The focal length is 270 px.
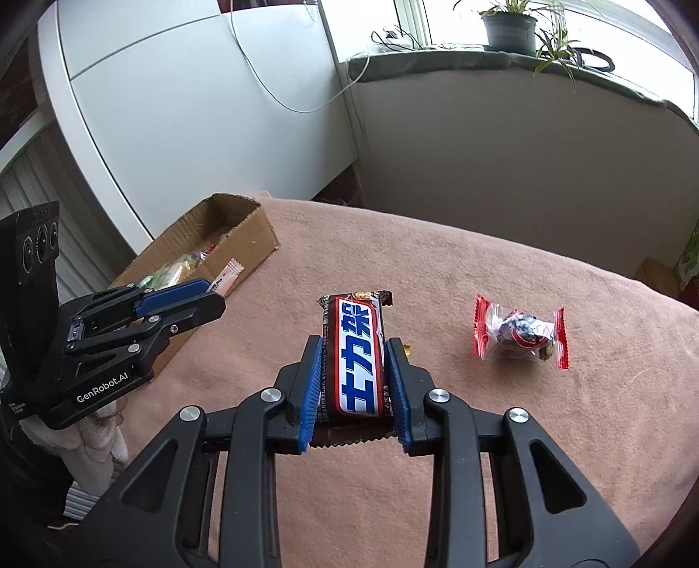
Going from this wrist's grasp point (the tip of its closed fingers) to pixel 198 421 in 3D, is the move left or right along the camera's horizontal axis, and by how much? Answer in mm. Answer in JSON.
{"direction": "left", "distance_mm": 46}

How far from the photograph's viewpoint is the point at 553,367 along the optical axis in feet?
0.539

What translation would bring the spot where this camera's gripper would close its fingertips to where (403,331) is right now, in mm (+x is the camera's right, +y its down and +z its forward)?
(44, 11, 95)

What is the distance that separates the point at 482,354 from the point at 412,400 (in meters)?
0.124

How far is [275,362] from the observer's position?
230 millimetres

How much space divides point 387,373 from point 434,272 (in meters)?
0.175

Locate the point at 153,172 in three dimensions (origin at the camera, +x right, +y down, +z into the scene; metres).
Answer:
(-0.324, -0.170, 0.328)

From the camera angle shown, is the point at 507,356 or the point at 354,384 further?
the point at 507,356

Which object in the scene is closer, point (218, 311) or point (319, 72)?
point (218, 311)

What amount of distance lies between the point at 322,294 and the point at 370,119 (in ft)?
2.027

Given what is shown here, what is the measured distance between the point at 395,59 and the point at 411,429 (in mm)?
724

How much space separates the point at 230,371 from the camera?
229mm

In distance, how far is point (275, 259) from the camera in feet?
1.085

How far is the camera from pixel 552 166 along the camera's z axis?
471mm

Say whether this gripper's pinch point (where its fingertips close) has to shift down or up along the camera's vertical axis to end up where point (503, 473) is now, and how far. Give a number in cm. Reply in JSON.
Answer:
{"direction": "down", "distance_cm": 2.1}

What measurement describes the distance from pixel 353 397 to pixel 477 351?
0.121 metres

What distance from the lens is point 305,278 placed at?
0.963ft

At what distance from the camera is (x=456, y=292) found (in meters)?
0.238

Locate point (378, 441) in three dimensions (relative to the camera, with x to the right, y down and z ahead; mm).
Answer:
(19, 118, 166)

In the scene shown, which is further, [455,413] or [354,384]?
[354,384]

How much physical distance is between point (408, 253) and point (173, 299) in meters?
0.228

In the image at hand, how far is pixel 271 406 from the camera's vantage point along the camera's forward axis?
0.072 m

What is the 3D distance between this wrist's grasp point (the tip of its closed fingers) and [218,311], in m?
0.092

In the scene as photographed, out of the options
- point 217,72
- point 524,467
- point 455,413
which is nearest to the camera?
point 524,467

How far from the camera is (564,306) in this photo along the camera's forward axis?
0.635 feet

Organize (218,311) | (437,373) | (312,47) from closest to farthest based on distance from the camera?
(218,311) → (437,373) → (312,47)

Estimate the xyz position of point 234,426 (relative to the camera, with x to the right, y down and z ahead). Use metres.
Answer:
(-0.032, 0.042, 0.062)
